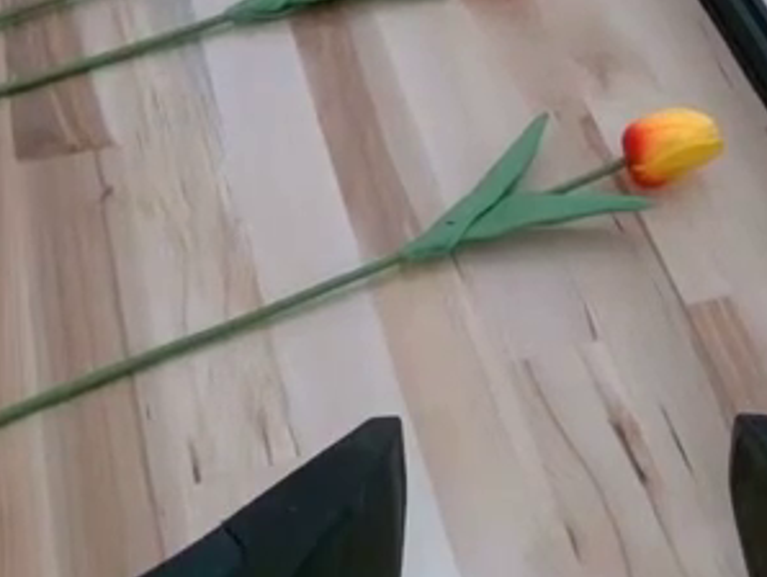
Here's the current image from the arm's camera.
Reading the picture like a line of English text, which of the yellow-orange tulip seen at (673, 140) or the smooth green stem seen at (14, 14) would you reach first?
the smooth green stem

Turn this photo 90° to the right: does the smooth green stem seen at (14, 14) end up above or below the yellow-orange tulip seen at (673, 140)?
above

